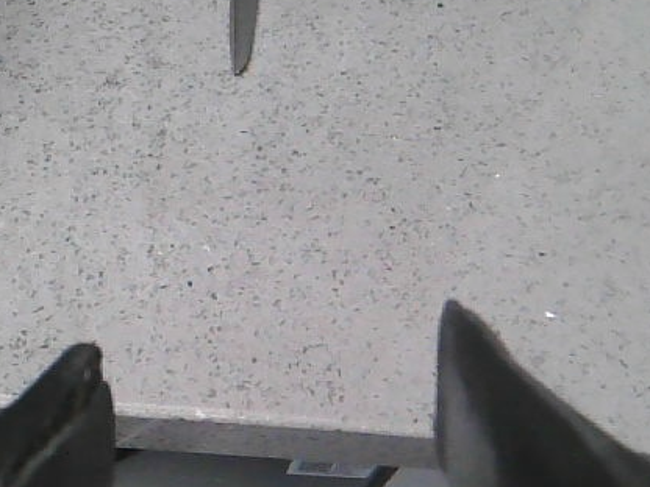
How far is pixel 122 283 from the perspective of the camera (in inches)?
10.96

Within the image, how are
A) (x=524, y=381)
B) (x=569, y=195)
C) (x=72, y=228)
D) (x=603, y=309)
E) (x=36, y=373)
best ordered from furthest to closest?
(x=569, y=195) → (x=603, y=309) → (x=72, y=228) → (x=36, y=373) → (x=524, y=381)

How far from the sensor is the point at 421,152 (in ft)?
1.091

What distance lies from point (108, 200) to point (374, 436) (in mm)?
132

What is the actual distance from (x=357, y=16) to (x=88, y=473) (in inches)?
12.10

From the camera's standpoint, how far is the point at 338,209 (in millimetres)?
310

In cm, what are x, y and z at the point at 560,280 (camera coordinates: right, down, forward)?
(9.1, 1.4, 31.1)

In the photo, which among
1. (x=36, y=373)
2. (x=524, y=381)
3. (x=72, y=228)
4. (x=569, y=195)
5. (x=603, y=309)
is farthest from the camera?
(x=569, y=195)

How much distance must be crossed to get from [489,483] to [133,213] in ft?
0.723

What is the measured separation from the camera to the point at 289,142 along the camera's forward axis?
324 millimetres

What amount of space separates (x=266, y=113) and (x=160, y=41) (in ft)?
0.204

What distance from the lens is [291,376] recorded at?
0.893 feet

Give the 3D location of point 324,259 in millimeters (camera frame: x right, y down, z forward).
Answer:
(0, 6, 297)

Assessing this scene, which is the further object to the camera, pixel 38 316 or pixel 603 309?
pixel 603 309

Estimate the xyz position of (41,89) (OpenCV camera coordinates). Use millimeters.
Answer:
(-121, -65, 316)

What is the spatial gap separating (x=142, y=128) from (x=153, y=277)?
2.76 inches

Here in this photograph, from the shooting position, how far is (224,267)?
28.9 centimetres

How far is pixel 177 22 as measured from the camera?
1.147 ft

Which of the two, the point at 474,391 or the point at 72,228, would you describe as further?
the point at 72,228

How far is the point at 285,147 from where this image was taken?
322 mm

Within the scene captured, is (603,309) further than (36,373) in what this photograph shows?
Yes

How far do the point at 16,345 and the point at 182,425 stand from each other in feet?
0.206

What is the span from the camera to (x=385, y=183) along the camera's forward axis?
321 millimetres
